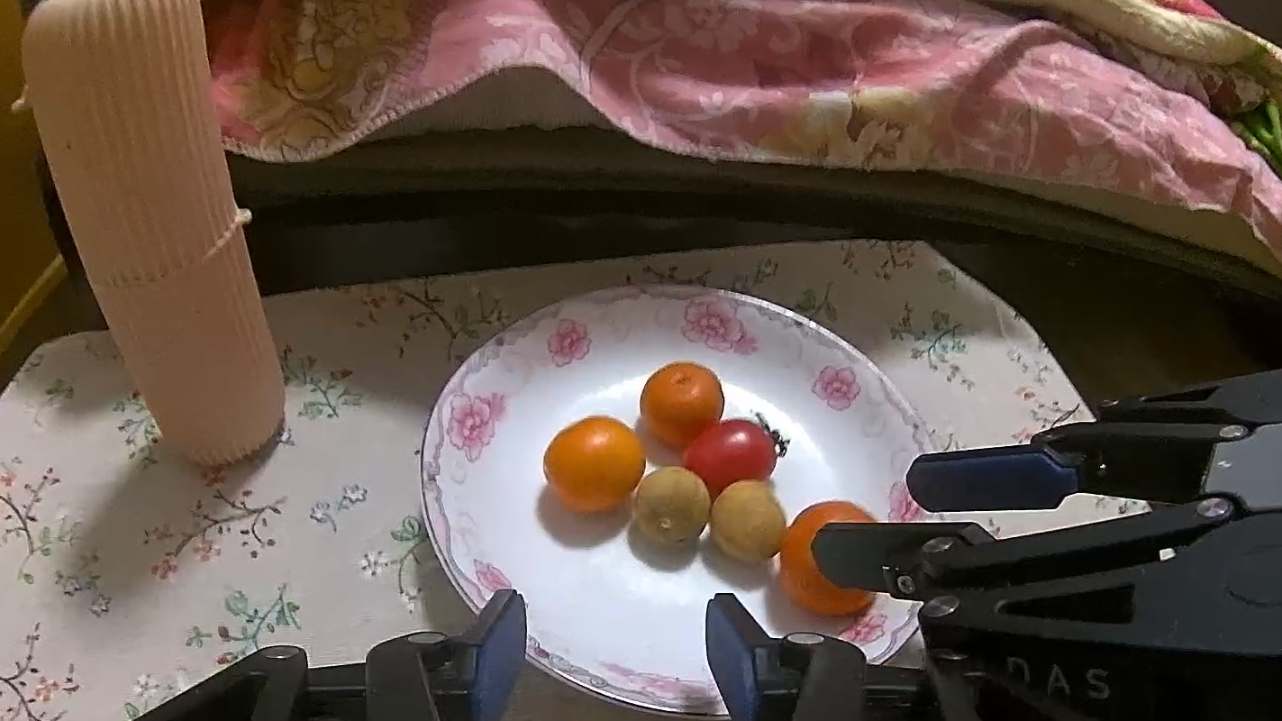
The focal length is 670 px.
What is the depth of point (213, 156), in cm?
16.5
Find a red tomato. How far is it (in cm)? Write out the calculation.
Location: (734, 449)
Edges: (704, 482), (764, 426)
Apparent span = sqrt((764 - 704)^2 + (482 - 426)^2) = 82 px
Real span: about 3.0 cm
Depth = focal length * real span / apparent span = 670 * 3.0 / 82 = 24.5 cm
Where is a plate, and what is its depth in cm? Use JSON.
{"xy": [613, 603], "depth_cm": 21.5}
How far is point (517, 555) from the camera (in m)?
0.217
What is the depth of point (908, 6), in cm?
25.5
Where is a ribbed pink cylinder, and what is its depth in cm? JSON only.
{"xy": [113, 50], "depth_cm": 11.5}
